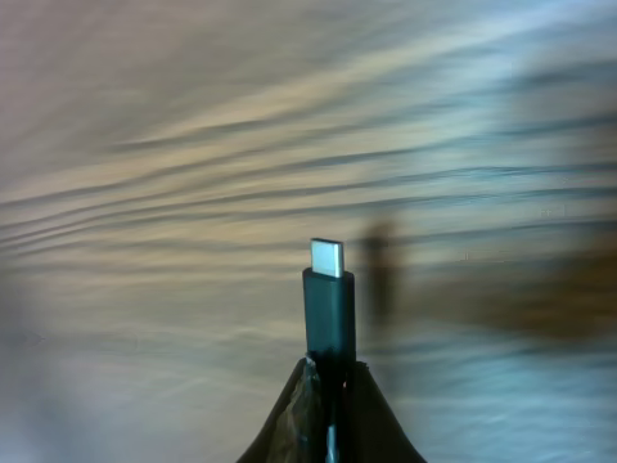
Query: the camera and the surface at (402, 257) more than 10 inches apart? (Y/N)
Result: N
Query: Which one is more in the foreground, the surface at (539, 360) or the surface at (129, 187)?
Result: the surface at (539, 360)
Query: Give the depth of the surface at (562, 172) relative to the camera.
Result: about 3.2 inches
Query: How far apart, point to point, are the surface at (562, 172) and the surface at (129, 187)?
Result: about 5.5 inches
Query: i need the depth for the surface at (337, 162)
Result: about 4.3 inches
